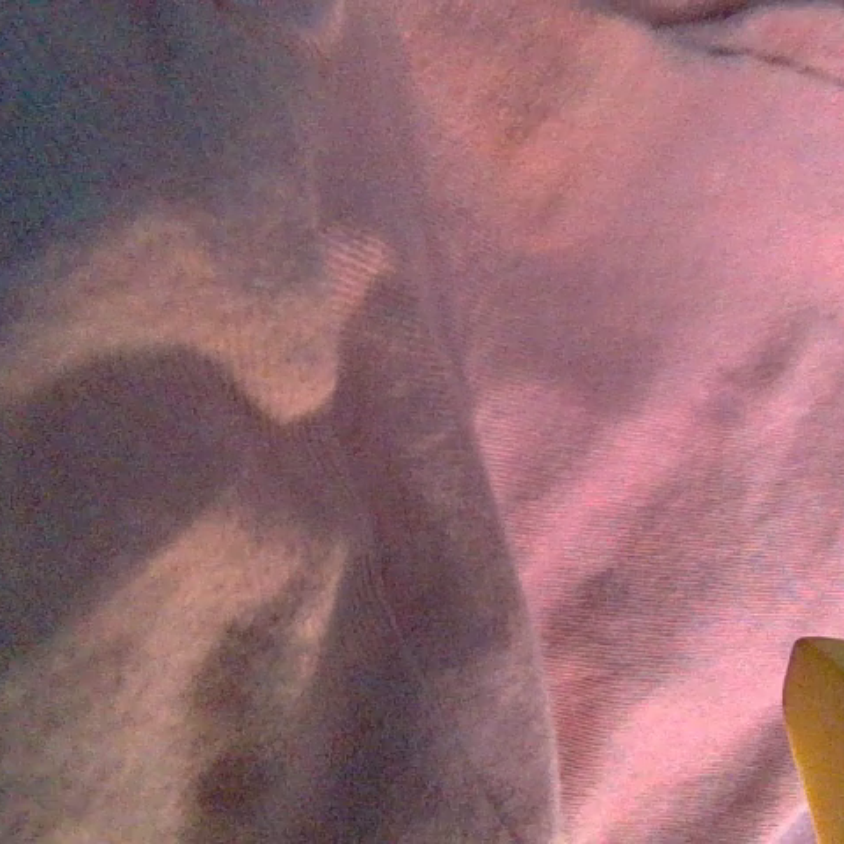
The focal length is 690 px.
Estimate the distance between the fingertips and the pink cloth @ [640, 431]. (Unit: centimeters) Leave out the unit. 8.8
